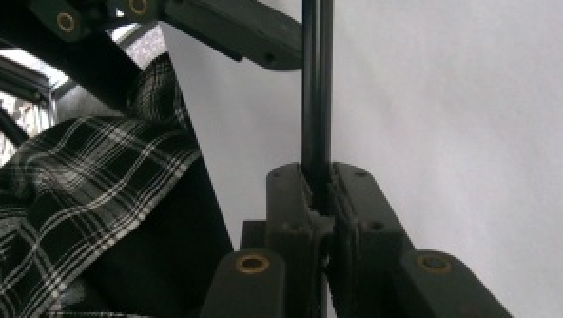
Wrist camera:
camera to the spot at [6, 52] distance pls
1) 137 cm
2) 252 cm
1)
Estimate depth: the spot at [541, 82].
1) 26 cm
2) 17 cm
2)
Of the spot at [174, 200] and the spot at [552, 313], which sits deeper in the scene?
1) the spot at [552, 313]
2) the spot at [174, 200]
2)
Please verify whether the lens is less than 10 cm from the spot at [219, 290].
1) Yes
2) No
1)
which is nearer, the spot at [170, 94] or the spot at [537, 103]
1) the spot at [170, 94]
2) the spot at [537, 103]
2)
